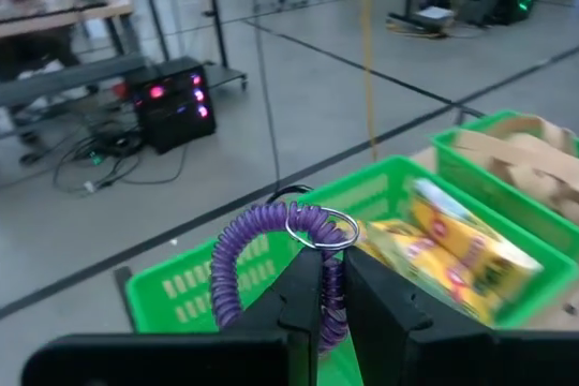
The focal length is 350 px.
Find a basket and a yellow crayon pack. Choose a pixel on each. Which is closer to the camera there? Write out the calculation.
Basket: at (369, 194), depth ≈ 30.3 cm
Yellow crayon pack: at (501, 264), depth ≈ 22.3 cm
Compare the depths: 22.3 < 30.3
Closer: yellow crayon pack
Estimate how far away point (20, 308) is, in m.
1.344
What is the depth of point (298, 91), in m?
2.730
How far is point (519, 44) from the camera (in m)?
3.378
